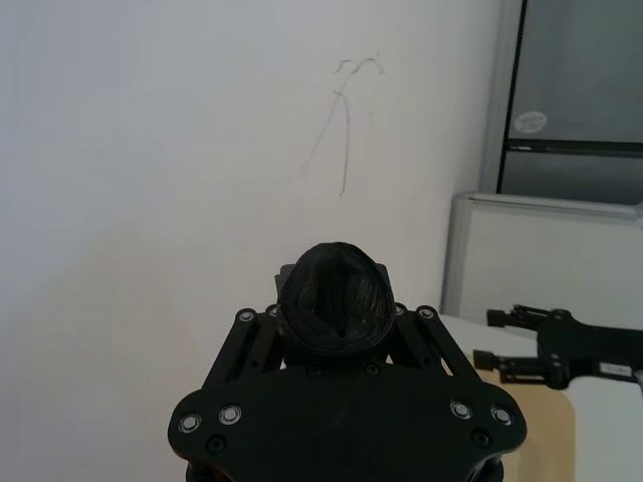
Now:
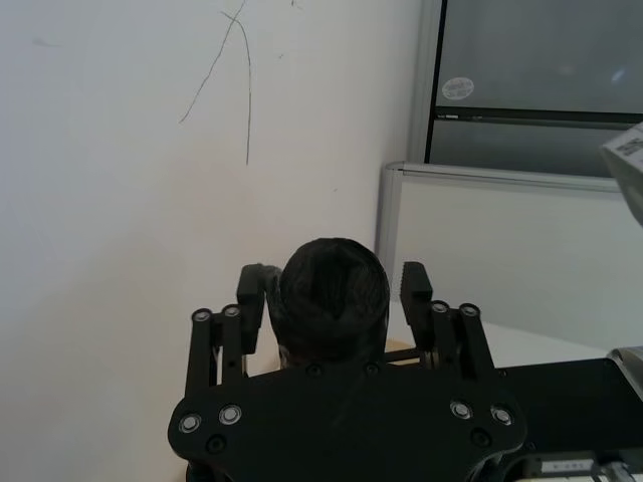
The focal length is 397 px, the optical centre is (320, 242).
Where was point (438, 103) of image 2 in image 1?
[511, 136]
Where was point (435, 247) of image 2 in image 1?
[503, 271]
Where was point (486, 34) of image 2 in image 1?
[560, 72]
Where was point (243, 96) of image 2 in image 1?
[343, 148]
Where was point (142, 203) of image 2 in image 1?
[275, 227]
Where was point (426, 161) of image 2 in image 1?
[498, 190]
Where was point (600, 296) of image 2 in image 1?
out of view
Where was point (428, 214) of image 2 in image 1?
[497, 240]
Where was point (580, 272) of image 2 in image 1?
out of view
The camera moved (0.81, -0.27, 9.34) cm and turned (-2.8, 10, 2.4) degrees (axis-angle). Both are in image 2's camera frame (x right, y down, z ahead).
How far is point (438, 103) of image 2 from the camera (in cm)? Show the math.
Match in image 1: (511, 136)
Lens distortion: small
With the camera's turn undone = (511, 136) rotated by (2.8, -10, -2.4) degrees = (429, 116)
Shift in y = 116 − 103 = 13 px
Pixels from centre = 116 − 242 = -126 px
Depth = (focal length × move down − pixels from centre × move ahead) / shift = (397 × (-0.27) − (-126) × 9.34) / 13 = (-107.19 − (-1176.84)) / 13 = 1069.65 / 13 = 82.3 cm
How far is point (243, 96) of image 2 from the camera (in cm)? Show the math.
Match in image 1: (343, 148)
Lens distortion: small
With the camera's turn undone = (343, 148) rotated by (2.8, -10, -2.4) degrees = (269, 127)
Shift in y = 127 − 96 = 31 px
Pixels from centre = 127 − 242 = -115 px
Depth = (focal length × move down − pixels from centre × move ahead) / shift = (397 × (-0.27) − (-115) × 9.34) / 31 = (-107.19 − (-1074.1)) / 31 = 966.91 / 31 = 31.2 cm
